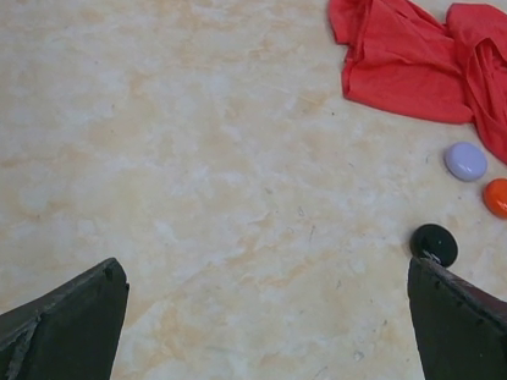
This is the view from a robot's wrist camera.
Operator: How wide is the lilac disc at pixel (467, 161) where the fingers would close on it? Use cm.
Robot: 4.8cm
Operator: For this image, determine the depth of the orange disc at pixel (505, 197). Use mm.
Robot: 532mm
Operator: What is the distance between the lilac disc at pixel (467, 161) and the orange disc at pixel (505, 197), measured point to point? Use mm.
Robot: 57mm
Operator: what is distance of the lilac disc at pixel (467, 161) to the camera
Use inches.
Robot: 21.4in
